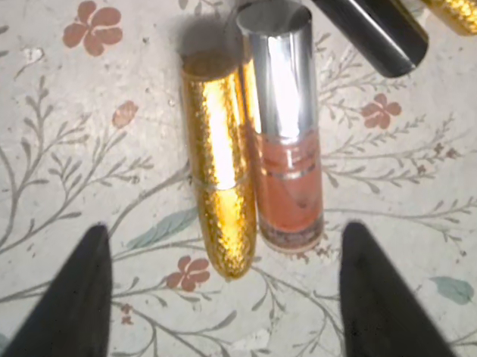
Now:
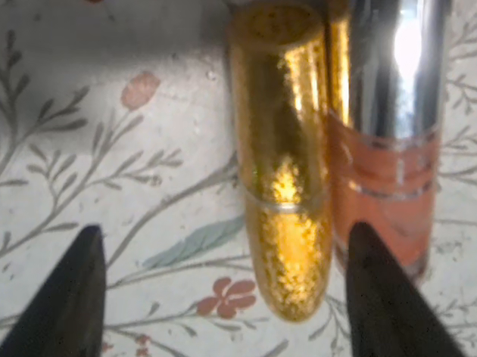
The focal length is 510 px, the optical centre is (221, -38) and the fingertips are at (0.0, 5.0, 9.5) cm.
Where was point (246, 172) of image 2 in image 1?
[195, 168]
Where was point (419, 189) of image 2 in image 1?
[305, 170]
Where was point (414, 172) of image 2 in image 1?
[301, 159]
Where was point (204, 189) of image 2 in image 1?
[169, 186]
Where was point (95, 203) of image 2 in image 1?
[93, 197]
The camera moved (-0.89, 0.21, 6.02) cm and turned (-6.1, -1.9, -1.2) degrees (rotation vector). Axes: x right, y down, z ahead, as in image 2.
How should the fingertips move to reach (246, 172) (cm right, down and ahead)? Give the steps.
Match in image 1: (195, 168)
Lens distortion: small, but non-square pixels can throw off triangulation
Depth ≈ 9.6 cm
Right of the camera ≈ 0.5 cm
Down from the camera ≈ 3.7 cm
Offset = (right, down, depth) - fingertips = (0.5, 3.7, 9.6) - (0.0, 5.0, 9.5) = (0.5, -1.3, 0.1) cm
Between the fingers? maybe
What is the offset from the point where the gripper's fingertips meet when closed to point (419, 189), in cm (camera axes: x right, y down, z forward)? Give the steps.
Match in image 1: (305, 170)
Lens distortion: small
Corrected for the turn = (305, 170) rotated by (6.1, 1.9, 1.2) degrees = (315, 112)
Shift in x = 315 - 419 = -104 px
Pixels from centre = 315 - 221 = 94 px
Depth = (focal length · move right - pixels from centre · move ahead) / shift = (510 · (-0.89) - 94 · 6.02) / (-104) = (-453.9 - 565.88) / (-104) = -1019.78 / (-104) = 9.8 cm
Right of the camera ≈ 3.8 cm
Down from the camera ≈ 4.1 cm
Offset = (right, down, depth) - fingertips = (3.8, 4.1, 9.8) - (0.0, 5.0, 9.5) = (3.8, -0.9, 0.3) cm
Between the fingers? maybe
